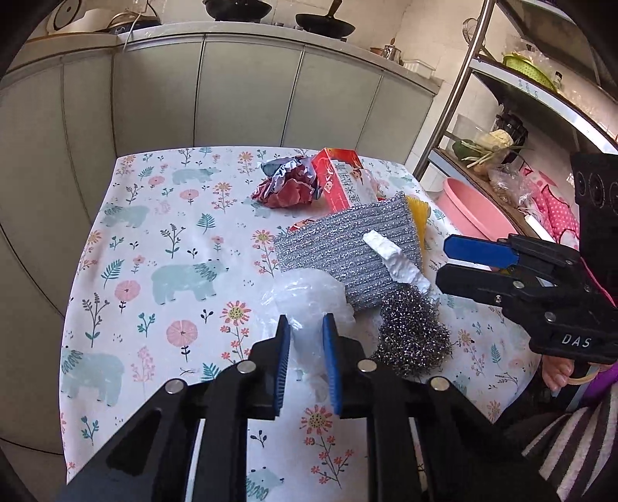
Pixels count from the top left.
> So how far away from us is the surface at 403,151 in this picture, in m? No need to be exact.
1.23 m
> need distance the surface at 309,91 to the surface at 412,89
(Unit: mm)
568 mm
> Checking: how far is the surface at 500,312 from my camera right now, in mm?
239 mm
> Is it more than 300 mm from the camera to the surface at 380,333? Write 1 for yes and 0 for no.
0
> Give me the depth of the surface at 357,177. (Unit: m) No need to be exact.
0.21 m
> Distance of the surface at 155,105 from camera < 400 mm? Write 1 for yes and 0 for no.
0
